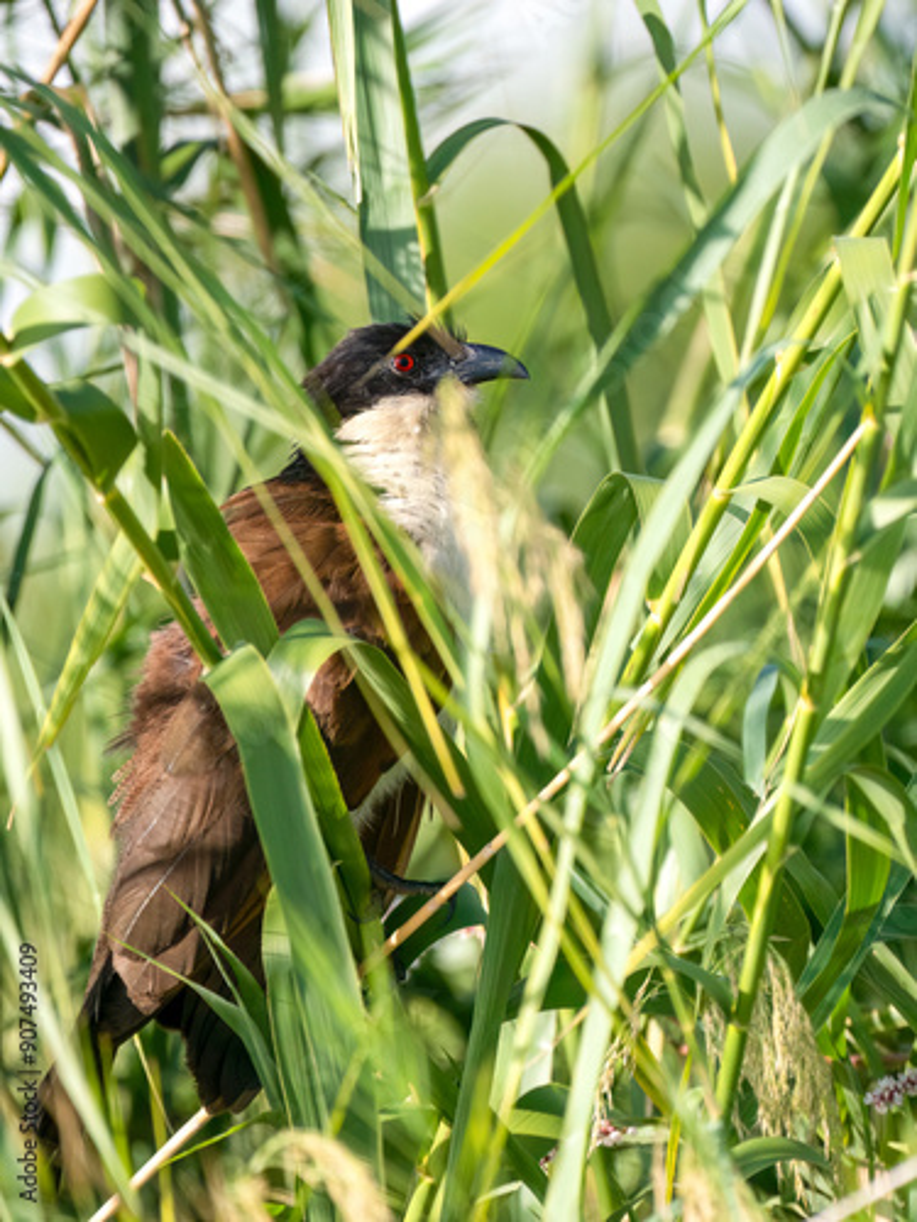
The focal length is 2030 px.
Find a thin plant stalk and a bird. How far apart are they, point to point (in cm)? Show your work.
Thin plant stalk: pixel (619, 714), depth: about 57.7 cm
Bird: pixel (201, 749), depth: about 69.7 cm
Difference across the image: about 13.5 cm
Depth difference = 69.7 - 57.7 = 12.0 cm
Straight-line distance = sqrt(difference across the image^2 + depth difference^2) = sqrt(13.5^2 + 12.0^2) = 18.1 cm
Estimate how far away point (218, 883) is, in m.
0.69
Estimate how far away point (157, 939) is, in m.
0.68
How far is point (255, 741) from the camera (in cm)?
54.5
